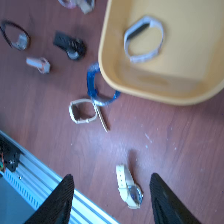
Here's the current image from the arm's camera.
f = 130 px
fingers -> the white-strapped watch near (139, 29): lateral, vertical, depth in inches?
right 1.6, up 4.2, forward 7.4
